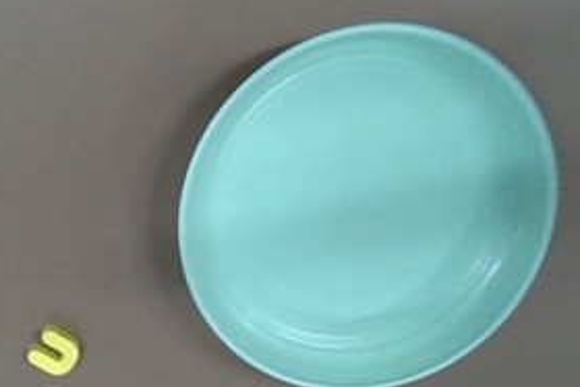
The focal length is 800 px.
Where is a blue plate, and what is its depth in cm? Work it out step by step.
Location: (373, 191)
Opposite edges: (230, 346), (507, 69)
Size in the image = √((507 − 230)² + (346 − 69)²) = 392 px
True size ≈ 19.7 cm
Depth = focal length × true size ÷ size in the image = 800 × 19.7 ÷ 392 = 40.2 cm
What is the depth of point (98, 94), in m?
0.403
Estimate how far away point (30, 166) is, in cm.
41.2
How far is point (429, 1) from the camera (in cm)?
40.1
